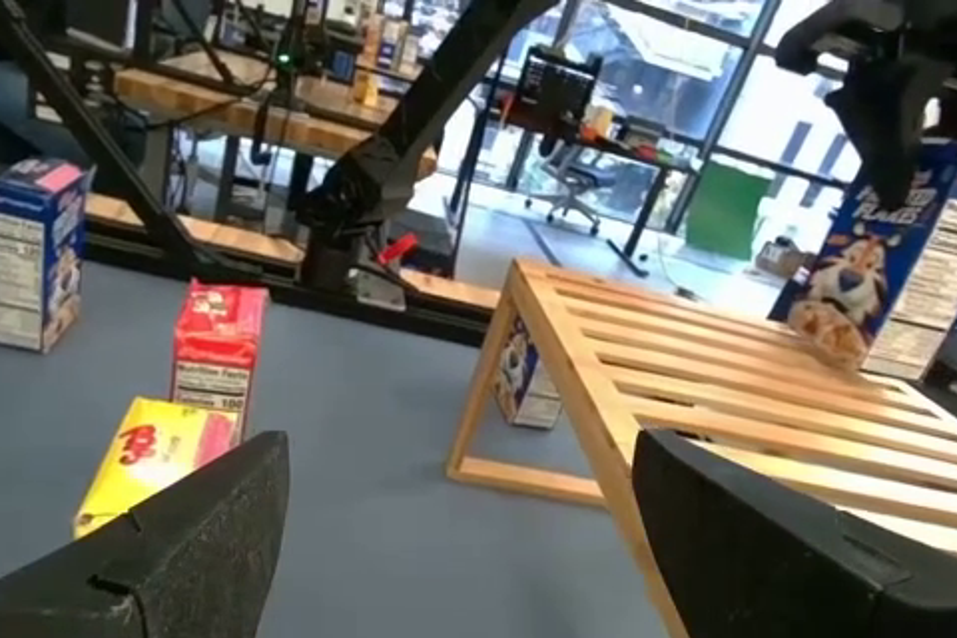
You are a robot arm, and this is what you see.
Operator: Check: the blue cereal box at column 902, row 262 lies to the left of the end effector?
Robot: No
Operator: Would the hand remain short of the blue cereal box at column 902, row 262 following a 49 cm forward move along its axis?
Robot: No
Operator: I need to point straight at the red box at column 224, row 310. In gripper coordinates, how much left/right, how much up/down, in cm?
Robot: 11.3 cm to the left / 4.3 cm down
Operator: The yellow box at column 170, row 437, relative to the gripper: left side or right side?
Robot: Left
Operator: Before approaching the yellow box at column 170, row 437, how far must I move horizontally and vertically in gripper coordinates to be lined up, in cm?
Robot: 10.2 cm to the left / 5.8 cm down
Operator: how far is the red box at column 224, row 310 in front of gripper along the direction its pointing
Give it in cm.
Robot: Approximately 23.5 cm
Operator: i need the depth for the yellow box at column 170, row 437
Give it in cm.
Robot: Approximately 24.2 cm
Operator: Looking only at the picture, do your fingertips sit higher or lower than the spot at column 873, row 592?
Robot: Higher
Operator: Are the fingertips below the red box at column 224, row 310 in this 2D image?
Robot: Yes
